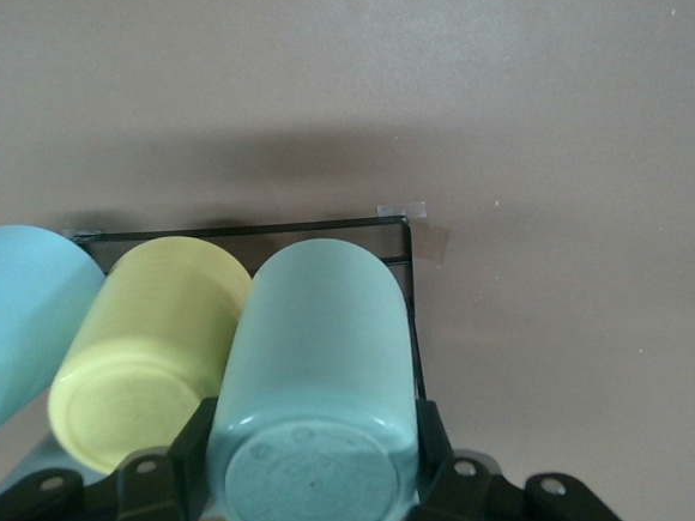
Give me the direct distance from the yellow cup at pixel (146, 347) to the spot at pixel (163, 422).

28 mm

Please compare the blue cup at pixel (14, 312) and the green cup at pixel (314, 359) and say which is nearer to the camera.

The green cup

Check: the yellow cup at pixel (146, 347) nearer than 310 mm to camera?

Yes

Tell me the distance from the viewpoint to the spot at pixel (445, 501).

100 mm

